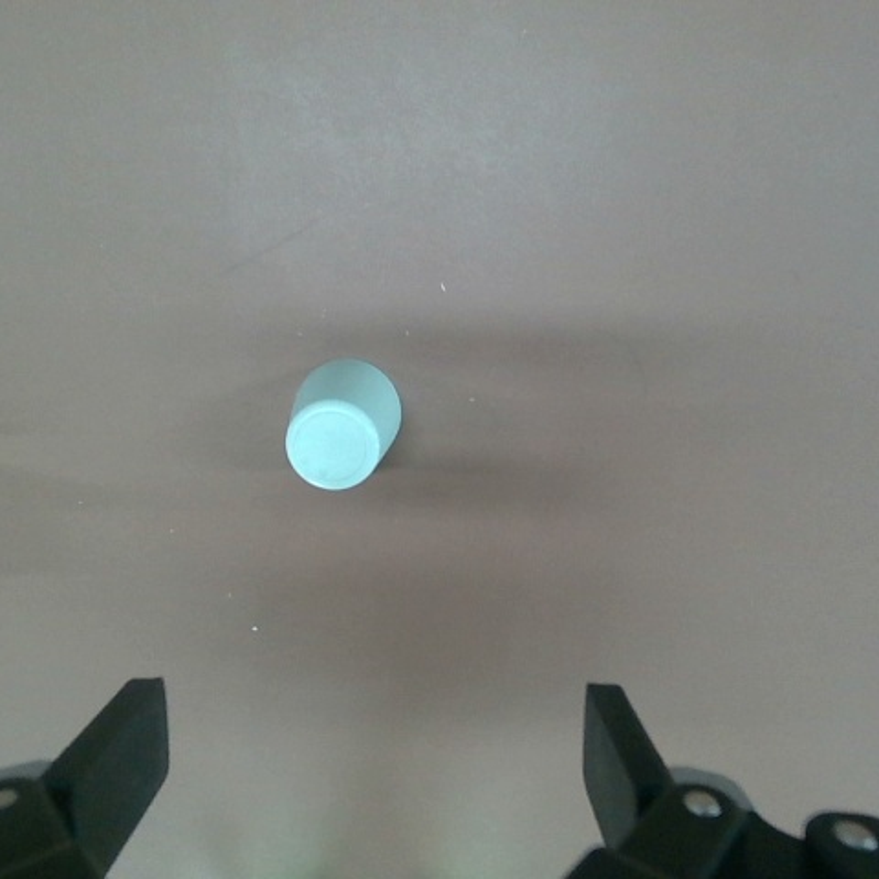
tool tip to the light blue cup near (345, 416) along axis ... 0.257 metres
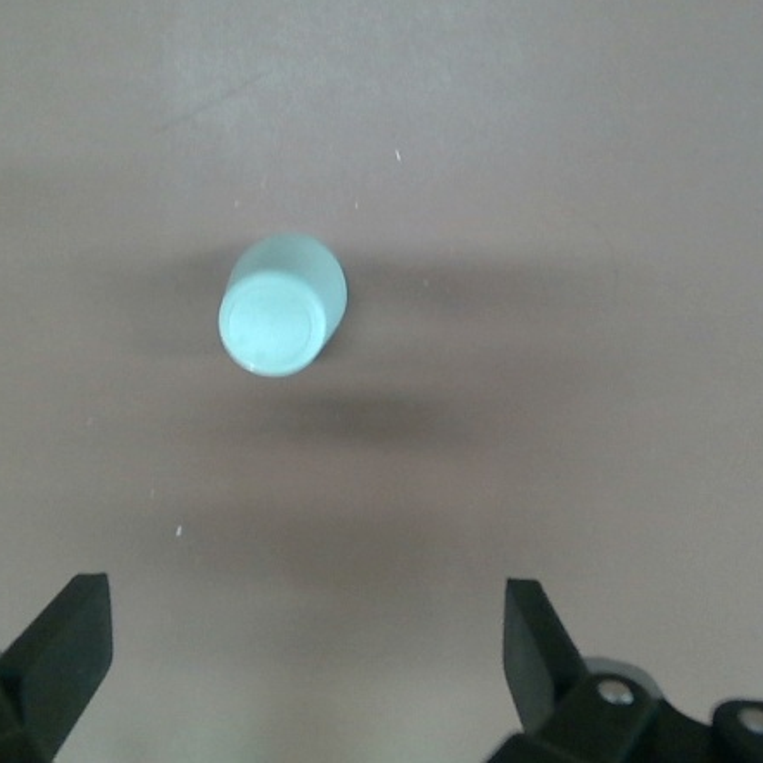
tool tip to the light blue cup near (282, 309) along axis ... 0.188 metres
